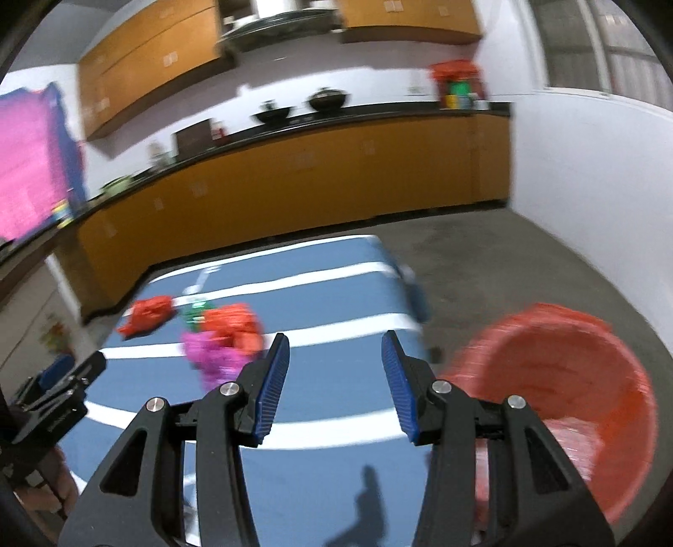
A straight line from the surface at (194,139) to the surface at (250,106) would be 57 centimetres long.
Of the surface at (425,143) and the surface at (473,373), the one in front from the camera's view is the surface at (473,373).
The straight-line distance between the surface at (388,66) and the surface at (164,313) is 230 centimetres.
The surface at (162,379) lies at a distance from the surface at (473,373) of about 38 centimetres.
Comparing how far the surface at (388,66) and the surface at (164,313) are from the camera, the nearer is the surface at (164,313).
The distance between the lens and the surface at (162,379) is 27 centimetres.
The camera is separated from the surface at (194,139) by 179 centimetres.
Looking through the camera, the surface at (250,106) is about 175 centimetres away.
